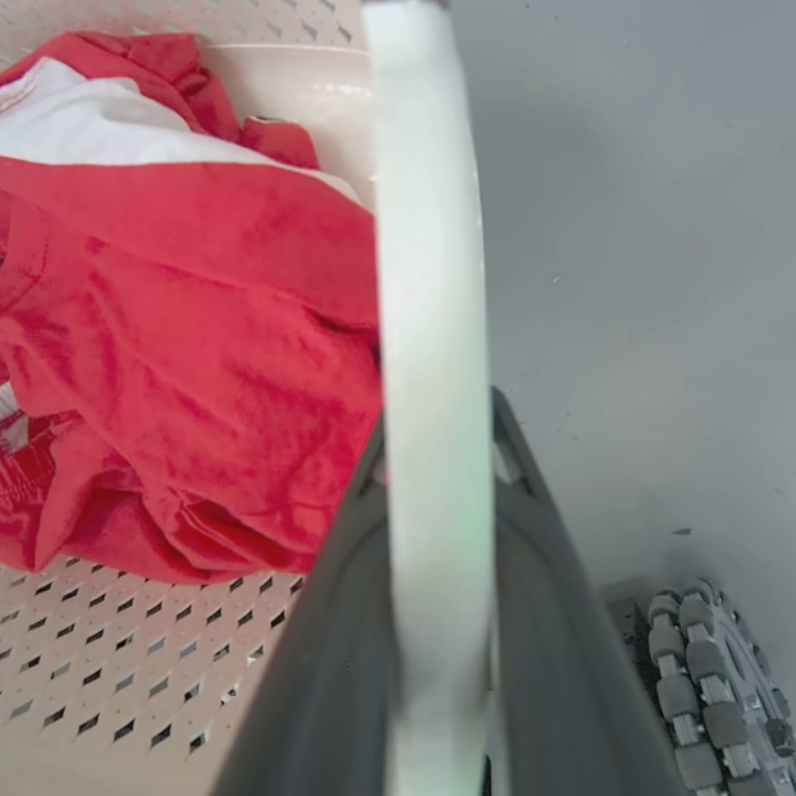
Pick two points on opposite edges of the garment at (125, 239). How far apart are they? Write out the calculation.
Real span ≈ 21.2 cm
Endpoints: (121, 569), (129, 39)
Apparent span = √((129 − 121)² + (569 − 39)²) = 530 px
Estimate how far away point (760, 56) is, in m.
0.23
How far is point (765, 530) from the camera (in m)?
0.26
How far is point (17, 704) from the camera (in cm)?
20.8
